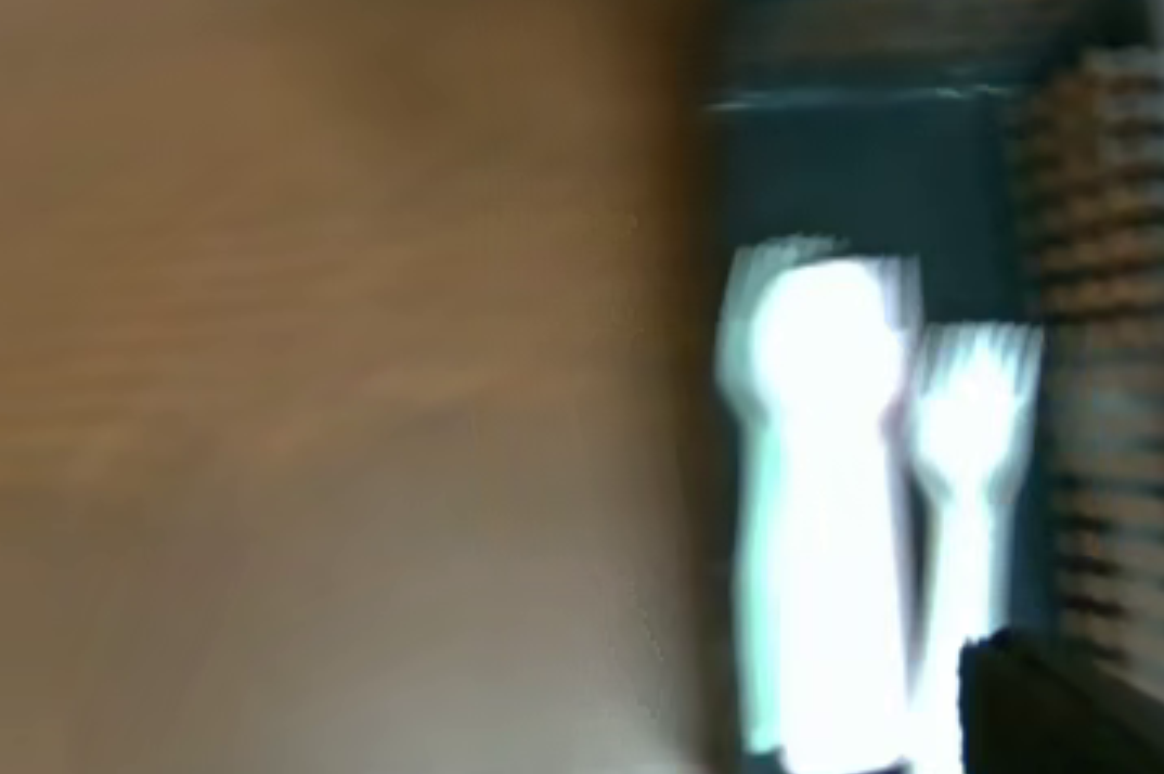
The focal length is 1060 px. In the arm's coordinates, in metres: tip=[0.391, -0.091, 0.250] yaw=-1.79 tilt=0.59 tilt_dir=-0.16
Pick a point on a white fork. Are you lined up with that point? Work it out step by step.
White fork: at (977, 362)
Spot straight below the gripper: (504, 517)
Offset right in the image ≈ 0.154 m
Offset up in the image ≈ 0.052 m
Image right, in the arm's axes = (cos(yaw), sin(yaw)) = (cos(-1.79), sin(-1.79)) = (-0.217, -0.976)
Image up, in the arm's axes = (-sin(yaw), cos(yaw)) = (0.976, -0.217)
Move = offset right × image right + offset up × image up = 0.154 × (-0.217, -0.976) + 0.052 × (0.976, -0.217) = (0.017, -0.162) m
Target = tip + move = (0.391, -0.091) + (0.017, -0.162) = (0.408, -0.253) m
Distance to move = √(0.017² + (-0.162)²) = 0.163 m
Lined up (within 0.02 m)? 0.163 ≥ 0.02, so no
